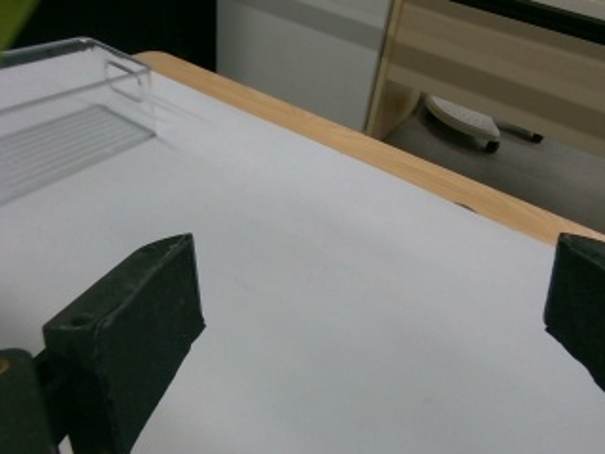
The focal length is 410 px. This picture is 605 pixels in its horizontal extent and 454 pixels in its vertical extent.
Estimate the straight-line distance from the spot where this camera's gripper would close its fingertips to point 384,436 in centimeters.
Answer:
17.2

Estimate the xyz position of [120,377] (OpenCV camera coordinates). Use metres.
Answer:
(-0.028, 0.023, 0.066)

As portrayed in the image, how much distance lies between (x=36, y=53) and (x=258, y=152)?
0.232m

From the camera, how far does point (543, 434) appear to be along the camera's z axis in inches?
9.53

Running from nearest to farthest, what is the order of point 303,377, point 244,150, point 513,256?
1. point 303,377
2. point 513,256
3. point 244,150

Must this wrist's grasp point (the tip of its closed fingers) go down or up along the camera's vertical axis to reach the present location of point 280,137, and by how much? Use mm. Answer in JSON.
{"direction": "up", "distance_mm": 111}

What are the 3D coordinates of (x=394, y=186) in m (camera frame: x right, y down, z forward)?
(0.097, -0.043, 0.428)

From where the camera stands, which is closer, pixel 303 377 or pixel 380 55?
pixel 303 377

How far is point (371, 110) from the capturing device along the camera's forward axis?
1.568m

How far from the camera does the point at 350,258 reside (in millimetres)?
342

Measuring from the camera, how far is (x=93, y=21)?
44.84 inches

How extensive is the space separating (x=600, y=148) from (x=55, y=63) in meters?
1.414

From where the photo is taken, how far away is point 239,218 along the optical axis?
1.201ft

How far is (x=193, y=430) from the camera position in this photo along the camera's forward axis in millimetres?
230

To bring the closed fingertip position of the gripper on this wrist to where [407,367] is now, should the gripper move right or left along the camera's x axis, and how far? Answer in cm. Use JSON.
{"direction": "right", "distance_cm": 5.2}

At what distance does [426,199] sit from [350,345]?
0.200 metres

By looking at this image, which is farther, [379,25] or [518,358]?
[379,25]

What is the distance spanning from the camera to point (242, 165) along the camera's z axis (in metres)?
0.429

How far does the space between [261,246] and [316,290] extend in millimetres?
62

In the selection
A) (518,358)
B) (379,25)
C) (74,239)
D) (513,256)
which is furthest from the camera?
(379,25)

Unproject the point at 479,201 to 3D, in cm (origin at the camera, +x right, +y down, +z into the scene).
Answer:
(20.7, -3.0, 46.3)

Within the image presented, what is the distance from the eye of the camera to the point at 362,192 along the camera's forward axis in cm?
41.4

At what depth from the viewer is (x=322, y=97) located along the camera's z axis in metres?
1.636

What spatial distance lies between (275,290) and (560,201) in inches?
65.26

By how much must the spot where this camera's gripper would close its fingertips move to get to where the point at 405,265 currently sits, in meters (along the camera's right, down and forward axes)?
(0.069, 0.026, 0.231)

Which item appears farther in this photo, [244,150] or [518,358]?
[244,150]

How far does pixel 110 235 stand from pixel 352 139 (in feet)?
1.051
